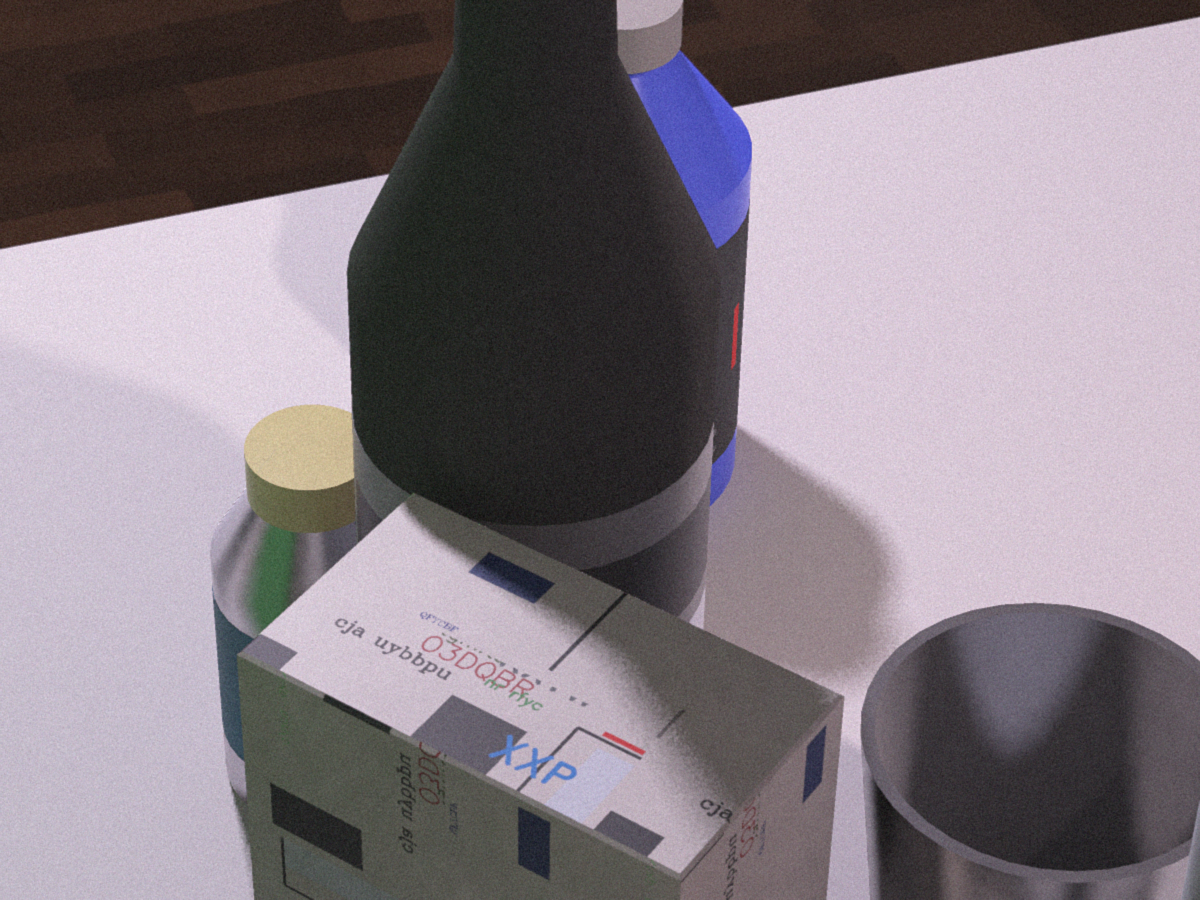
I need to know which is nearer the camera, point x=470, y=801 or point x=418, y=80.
point x=470, y=801

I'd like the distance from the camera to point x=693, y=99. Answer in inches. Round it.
34 inches

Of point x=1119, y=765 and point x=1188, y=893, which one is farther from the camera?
point x=1119, y=765

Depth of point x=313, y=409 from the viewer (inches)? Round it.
32 inches

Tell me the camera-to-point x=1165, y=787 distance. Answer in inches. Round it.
29 inches

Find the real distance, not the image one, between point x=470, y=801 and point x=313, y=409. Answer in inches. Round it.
7 inches

